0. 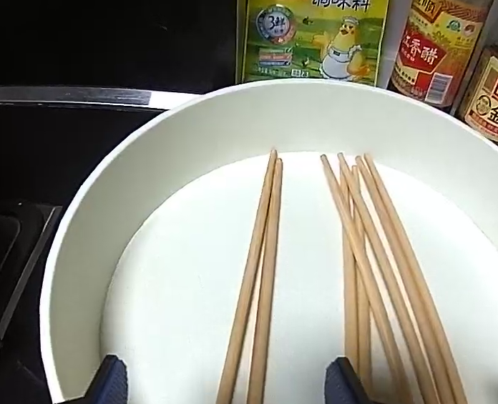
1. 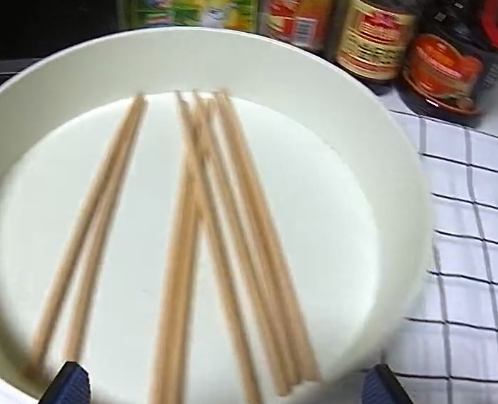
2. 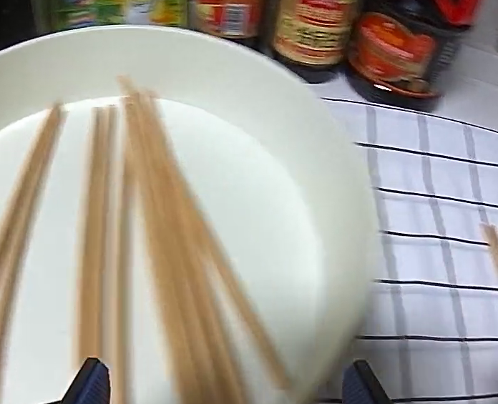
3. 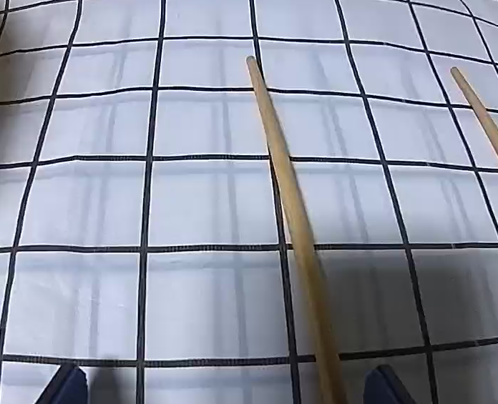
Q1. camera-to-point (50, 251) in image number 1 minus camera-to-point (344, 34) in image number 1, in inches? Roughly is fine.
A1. -6

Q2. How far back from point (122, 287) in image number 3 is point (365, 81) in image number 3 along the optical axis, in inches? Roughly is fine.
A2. 3

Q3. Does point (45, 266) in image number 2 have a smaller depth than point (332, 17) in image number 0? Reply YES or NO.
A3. YES

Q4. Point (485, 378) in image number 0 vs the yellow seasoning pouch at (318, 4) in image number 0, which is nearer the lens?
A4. point (485, 378) in image number 0

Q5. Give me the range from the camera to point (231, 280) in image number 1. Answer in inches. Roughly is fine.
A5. 10

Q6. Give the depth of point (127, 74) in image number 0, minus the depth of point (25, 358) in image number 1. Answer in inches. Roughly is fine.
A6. 7

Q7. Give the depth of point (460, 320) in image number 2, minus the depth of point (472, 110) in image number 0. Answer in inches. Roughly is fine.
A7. -4

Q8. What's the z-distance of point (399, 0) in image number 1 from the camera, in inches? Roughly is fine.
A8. 14

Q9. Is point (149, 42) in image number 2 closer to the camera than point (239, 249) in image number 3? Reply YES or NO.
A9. NO

